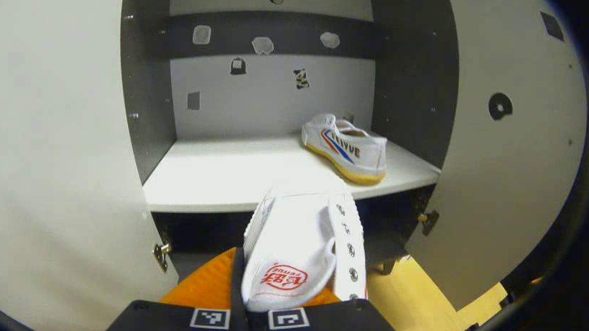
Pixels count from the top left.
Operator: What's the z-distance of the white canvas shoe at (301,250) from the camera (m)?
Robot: about 0.120 meters
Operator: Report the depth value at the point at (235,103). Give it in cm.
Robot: about 48.0 centimeters
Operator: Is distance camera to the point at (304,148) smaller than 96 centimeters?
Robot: yes
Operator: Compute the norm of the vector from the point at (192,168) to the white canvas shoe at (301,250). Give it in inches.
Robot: about 11.4 inches
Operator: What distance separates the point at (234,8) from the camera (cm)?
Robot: about 36.8 centimeters
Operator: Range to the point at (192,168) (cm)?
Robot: about 34.8 centimeters
